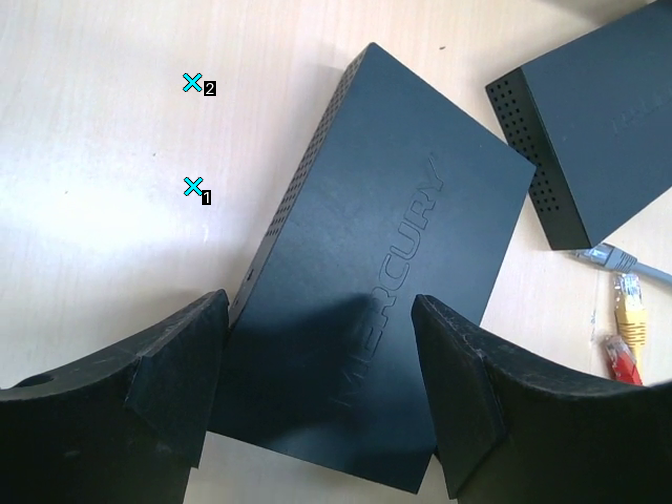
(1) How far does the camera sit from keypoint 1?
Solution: 160 mm
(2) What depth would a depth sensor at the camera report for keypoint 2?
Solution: 161 mm
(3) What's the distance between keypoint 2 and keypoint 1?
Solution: 41 mm
